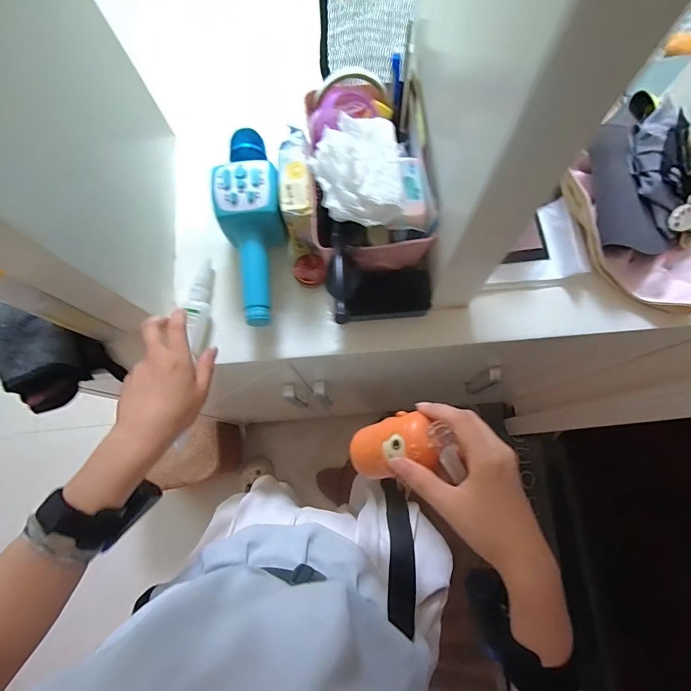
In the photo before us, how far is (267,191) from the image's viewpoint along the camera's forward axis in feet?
1.451

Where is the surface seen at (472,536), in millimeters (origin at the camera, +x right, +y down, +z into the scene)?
(91, 136, 260)

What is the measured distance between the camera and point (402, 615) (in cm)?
34.1

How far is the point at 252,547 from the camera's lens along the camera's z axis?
374mm

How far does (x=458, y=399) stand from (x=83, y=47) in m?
1.165

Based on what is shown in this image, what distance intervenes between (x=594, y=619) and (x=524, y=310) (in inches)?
51.48

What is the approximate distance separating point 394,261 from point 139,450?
315 millimetres

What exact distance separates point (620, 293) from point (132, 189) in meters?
0.651

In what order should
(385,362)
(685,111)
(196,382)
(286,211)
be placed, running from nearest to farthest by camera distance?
(196,382) < (286,211) < (685,111) < (385,362)

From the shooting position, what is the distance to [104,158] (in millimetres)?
490

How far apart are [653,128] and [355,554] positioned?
1.953ft

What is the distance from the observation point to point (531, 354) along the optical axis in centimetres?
100.2

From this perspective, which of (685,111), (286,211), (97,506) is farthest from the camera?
(685,111)

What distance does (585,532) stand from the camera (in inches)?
48.18

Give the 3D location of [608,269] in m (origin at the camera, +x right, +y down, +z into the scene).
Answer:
(0.333, -0.094, 0.468)

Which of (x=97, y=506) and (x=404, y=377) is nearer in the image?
(x=97, y=506)

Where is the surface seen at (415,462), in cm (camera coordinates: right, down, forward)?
(5.4, 8.9, 28.3)

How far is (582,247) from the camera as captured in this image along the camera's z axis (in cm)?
46.9

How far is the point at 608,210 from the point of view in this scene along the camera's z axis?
461mm

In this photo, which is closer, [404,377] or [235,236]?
[235,236]

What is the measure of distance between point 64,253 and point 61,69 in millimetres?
190

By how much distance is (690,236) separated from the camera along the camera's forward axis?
1.496 feet

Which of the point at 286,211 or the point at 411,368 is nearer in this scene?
the point at 286,211
